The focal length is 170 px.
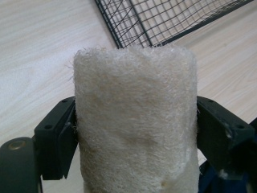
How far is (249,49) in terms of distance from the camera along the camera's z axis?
13.04 inches

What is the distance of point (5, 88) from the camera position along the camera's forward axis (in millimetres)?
192

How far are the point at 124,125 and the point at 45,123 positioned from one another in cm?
3.2

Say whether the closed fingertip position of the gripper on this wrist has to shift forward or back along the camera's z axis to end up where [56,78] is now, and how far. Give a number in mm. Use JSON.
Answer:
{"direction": "forward", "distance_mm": 100}

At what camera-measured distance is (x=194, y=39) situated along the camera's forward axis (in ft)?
0.94

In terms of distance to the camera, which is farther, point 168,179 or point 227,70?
point 227,70

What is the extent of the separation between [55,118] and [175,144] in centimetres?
5.2

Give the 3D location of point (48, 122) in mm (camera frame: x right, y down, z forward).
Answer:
(-33, 11, 69)

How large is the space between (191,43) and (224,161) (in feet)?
0.81

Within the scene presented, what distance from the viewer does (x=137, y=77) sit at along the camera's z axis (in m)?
0.07

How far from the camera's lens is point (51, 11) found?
209 mm

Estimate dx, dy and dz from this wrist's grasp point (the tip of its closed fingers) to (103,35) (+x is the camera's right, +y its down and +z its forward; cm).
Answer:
(-3.8, -8.8, 12.0)

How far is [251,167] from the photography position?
0.07 metres

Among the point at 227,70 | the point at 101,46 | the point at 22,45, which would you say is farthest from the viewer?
the point at 227,70

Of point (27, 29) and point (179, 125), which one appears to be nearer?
point (179, 125)

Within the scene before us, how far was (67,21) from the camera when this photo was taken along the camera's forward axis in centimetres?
21.6

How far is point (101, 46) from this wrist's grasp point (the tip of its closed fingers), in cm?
14.6

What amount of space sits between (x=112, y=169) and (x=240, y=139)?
5.2 cm

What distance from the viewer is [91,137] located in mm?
77

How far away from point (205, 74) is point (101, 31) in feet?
0.60

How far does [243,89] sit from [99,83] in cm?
33.6

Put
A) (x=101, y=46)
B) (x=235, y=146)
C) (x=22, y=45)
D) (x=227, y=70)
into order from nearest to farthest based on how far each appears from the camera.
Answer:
(x=235, y=146) → (x=22, y=45) → (x=101, y=46) → (x=227, y=70)

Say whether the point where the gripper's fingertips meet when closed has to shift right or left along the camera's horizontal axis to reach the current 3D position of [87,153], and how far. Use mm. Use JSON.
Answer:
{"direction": "left", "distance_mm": 23}

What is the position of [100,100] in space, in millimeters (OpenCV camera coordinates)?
(-12, 1, 72)

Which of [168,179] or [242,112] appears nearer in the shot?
[168,179]

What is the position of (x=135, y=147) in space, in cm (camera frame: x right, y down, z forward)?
(0.3, 2.1, 7.3)

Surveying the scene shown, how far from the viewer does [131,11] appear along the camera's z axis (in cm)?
24.5
